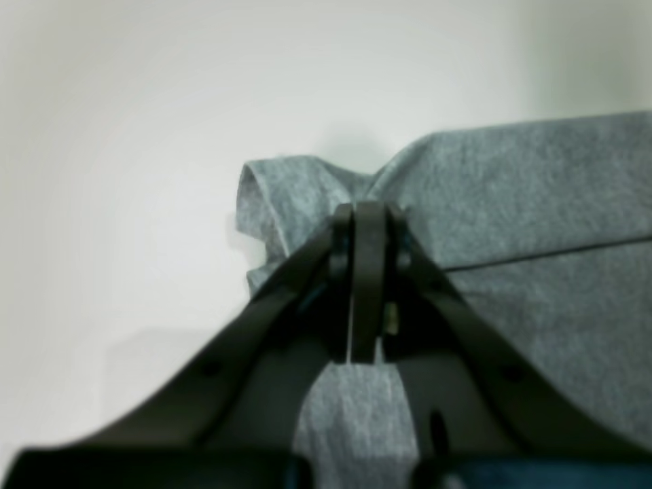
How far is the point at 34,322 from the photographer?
0.631ft

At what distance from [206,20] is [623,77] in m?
0.239

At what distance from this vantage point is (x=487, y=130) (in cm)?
19.2

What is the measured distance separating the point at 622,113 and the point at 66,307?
31.4 cm

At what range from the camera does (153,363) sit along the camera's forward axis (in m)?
0.192

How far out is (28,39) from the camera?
0.675ft

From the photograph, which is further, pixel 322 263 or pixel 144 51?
pixel 144 51

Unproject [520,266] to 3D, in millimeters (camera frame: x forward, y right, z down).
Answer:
(172, 96, 11)

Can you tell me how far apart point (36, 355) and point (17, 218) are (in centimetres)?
6.7

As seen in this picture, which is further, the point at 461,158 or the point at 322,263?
the point at 461,158

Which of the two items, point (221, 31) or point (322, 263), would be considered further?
point (221, 31)

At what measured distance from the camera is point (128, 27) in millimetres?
206

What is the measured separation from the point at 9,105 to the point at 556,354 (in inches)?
11.82

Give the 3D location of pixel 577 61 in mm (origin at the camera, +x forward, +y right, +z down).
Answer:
(199, 147, -107)

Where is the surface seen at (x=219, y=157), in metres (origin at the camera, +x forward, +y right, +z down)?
(0.198, -0.054, -0.045)

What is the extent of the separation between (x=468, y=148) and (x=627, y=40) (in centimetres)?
12.8

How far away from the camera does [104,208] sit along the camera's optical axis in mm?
196

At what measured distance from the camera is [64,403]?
0.625ft

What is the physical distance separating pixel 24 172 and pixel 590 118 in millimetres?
299

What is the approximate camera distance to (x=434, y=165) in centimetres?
18.5

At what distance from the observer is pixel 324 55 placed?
203mm
